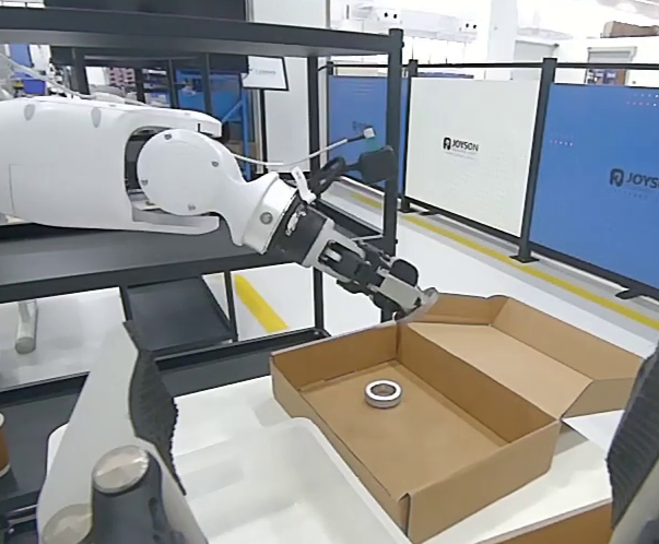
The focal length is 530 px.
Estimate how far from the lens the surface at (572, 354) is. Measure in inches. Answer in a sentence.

It's 28.9 inches away.

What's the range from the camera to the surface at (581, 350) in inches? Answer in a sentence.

Its depth is about 28.3 inches.

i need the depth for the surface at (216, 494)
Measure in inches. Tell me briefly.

Maybe 21.3 inches.

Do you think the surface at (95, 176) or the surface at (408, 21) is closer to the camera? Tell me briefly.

The surface at (95, 176).

